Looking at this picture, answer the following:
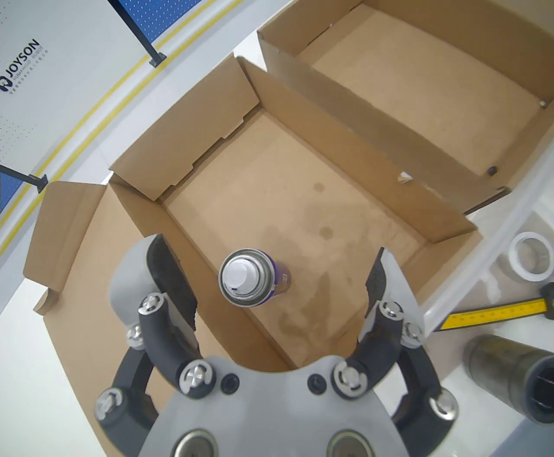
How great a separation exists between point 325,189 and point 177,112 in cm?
20.2

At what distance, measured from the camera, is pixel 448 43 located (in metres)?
0.255

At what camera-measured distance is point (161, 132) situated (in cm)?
24.6

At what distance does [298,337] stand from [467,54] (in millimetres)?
429

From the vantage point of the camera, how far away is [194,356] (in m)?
0.070

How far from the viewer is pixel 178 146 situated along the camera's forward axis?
0.263 meters

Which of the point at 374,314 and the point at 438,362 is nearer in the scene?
the point at 374,314

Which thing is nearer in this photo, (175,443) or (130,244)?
(175,443)

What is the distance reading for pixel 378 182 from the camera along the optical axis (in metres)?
0.212

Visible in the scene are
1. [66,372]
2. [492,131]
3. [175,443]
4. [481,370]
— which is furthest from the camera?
[66,372]

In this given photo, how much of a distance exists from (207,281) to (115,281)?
146mm

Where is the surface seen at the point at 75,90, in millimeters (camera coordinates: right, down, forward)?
(-1504, -1129, 1451)

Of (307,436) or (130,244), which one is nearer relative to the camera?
(307,436)

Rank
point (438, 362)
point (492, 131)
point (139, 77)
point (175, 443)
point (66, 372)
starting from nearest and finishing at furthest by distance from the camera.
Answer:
point (175, 443) < point (438, 362) < point (492, 131) < point (66, 372) < point (139, 77)

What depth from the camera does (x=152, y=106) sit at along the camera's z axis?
1495mm

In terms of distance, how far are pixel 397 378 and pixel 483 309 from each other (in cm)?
10.8

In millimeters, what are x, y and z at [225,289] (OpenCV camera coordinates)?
(-32, 37, 147)

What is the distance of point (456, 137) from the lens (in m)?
0.230

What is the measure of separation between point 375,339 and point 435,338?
0.610 ft

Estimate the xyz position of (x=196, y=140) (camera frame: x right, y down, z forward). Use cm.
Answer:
(-9.9, -12.7, 27.1)

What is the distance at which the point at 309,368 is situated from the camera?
63 millimetres

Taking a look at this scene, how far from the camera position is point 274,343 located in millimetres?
226

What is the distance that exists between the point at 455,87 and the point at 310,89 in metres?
0.188
